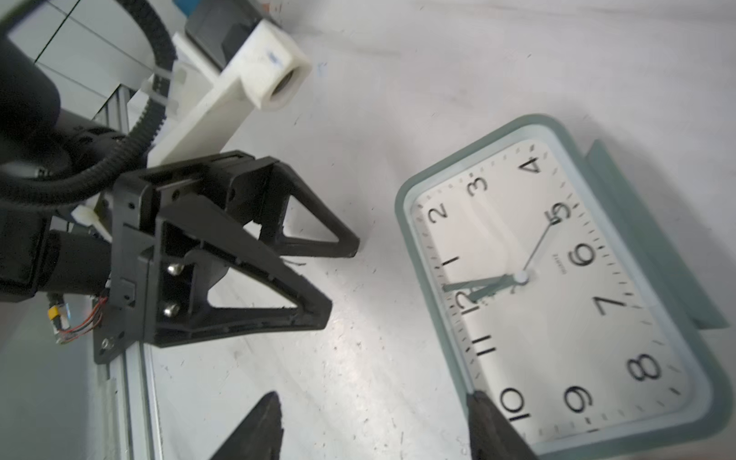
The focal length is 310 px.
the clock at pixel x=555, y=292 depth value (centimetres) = 15
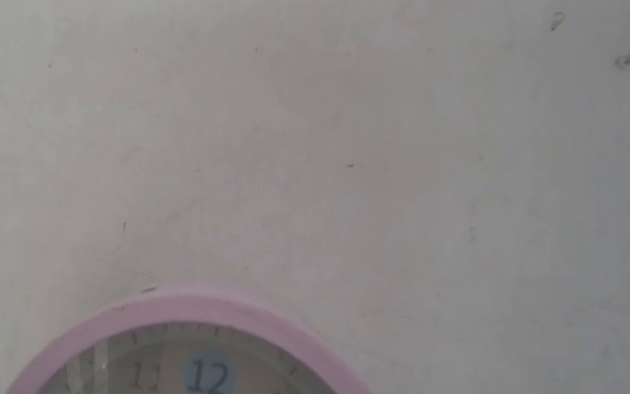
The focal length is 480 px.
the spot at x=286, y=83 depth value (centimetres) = 12
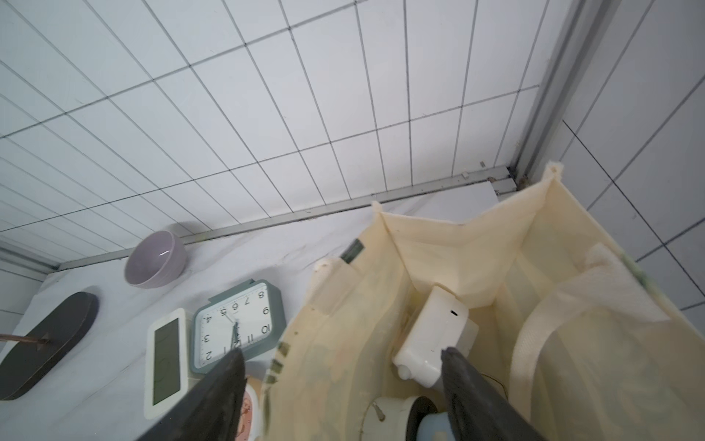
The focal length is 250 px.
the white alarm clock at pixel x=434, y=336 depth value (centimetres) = 23
